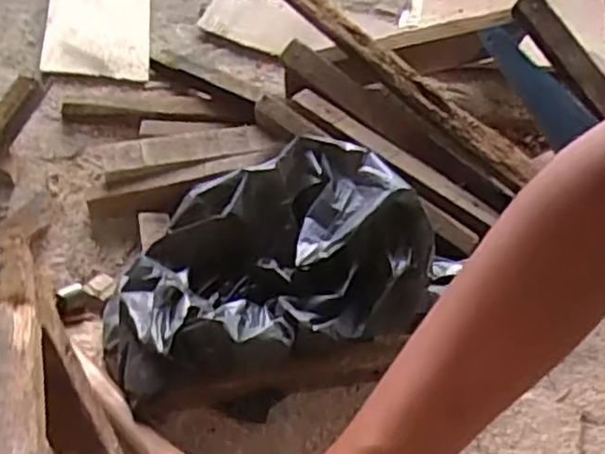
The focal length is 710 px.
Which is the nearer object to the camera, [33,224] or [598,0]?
[33,224]

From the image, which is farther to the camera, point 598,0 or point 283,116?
point 598,0

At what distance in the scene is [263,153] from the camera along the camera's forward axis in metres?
0.74

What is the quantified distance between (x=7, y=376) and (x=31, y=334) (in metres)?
0.02

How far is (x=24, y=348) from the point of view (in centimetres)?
23.3

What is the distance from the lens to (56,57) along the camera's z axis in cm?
88.1

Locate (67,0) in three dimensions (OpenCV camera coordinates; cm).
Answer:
(-31.7, -30.5, 96.2)

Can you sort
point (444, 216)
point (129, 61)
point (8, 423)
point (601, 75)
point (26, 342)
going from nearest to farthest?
1. point (8, 423)
2. point (26, 342)
3. point (444, 216)
4. point (601, 75)
5. point (129, 61)

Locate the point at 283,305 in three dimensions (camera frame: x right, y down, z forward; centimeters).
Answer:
(-1.5, 6.0, 55.1)

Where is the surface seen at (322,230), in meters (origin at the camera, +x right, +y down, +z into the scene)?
(0.017, 0.003, 0.582)

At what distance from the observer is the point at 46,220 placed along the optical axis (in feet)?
2.29

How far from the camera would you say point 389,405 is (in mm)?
360

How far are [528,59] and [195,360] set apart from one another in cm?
54.4

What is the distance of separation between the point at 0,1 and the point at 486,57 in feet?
2.19

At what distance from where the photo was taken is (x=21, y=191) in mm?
730

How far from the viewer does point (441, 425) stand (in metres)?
0.36

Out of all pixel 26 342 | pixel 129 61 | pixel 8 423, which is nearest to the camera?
pixel 8 423

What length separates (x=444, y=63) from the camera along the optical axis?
825 millimetres

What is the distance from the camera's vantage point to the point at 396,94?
2.394 ft

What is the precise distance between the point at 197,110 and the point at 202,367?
0.37 metres

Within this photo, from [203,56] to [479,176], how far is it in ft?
1.38

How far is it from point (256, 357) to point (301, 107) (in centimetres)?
28.6

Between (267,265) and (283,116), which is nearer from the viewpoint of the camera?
(267,265)
